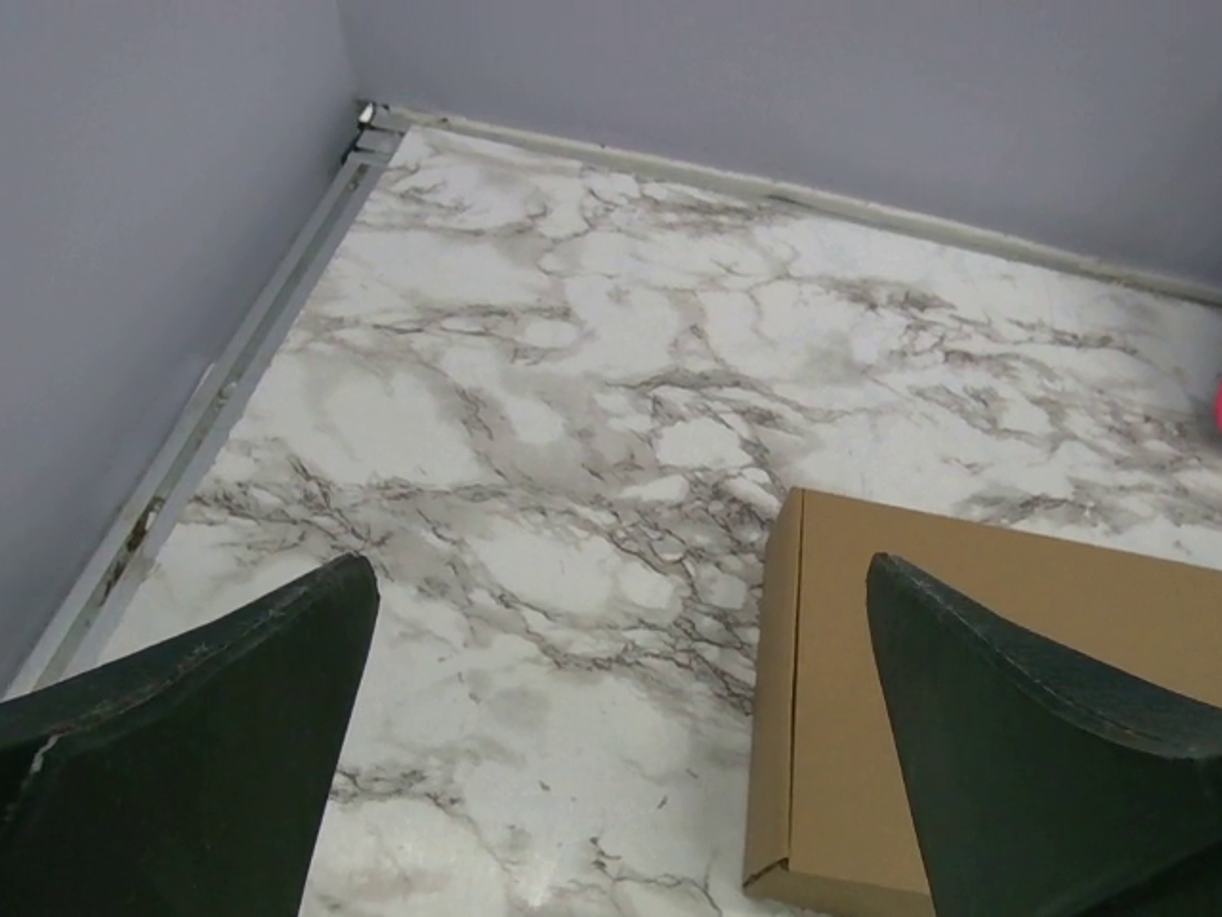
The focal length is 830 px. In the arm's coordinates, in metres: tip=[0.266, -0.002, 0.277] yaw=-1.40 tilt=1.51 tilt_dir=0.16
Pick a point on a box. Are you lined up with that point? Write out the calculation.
Box: pixel (1182, 621)
Going straight down, the gripper lands at: (549, 869)
Gap right in the image ≈ 0.304 m
Gap up in the image ≈ 0.106 m
Image right, in the arm's axes = (cos(yaw), sin(yaw)) = (cos(-1.40), sin(-1.40)) = (0.170, -0.985)
Image up, in the arm's axes = (-sin(yaw), cos(yaw)) = (0.985, 0.170)
Move = gap right × image right + gap up × image up = 0.304 × (0.170, -0.985) + 0.106 × (0.985, 0.170) = (0.156, -0.281) m
New position = tip + move = (0.266, -0.002) + (0.156, -0.281) = (0.422, -0.283) m
Length of the move = √(0.156² + (-0.281)²) = 0.321 m
Lined up (within 0.02 m)? 0.321 ≥ 0.02, so no
